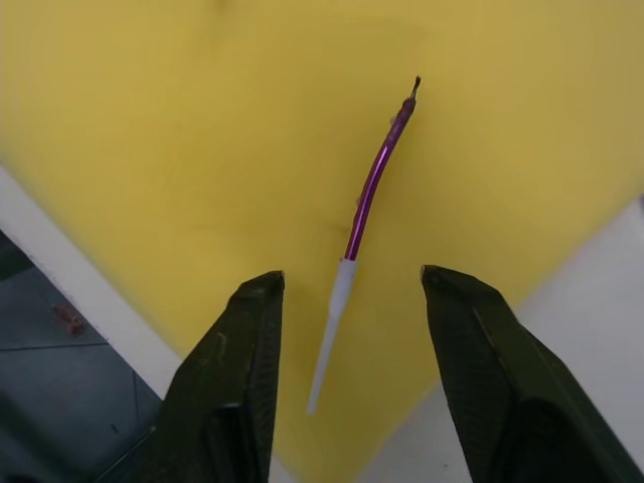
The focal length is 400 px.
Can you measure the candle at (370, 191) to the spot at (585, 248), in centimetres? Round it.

7 cm

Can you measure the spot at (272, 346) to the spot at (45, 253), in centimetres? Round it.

8 cm

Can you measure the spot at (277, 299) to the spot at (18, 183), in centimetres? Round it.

9 cm

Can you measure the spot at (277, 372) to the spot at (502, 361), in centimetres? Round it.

5 cm

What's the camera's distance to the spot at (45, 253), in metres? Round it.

0.12 m

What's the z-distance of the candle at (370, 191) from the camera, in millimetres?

98 mm

